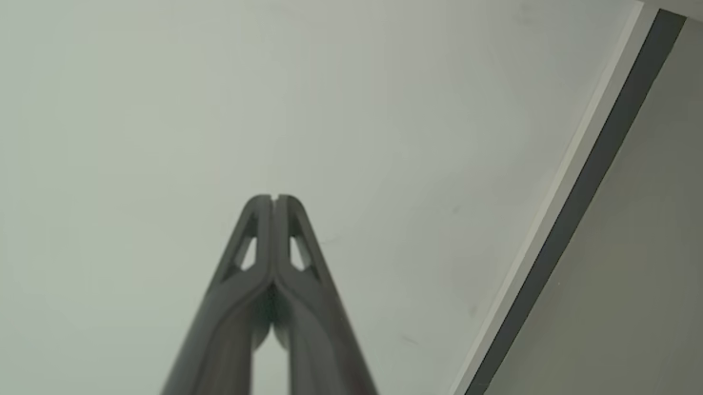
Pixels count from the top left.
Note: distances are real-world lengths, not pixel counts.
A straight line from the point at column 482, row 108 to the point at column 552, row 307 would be 36.0 cm long.
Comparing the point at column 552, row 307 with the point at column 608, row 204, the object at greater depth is the point at column 552, row 307.
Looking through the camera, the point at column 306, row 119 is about 57.4 cm away.
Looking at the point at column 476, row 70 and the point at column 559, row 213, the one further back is the point at column 559, row 213.
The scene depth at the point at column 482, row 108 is 60.6 cm.
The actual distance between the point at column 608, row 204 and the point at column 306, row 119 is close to 42.5 cm.
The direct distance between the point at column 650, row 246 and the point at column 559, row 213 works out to 12.2 cm.
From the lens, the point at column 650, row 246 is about 61.8 cm away.
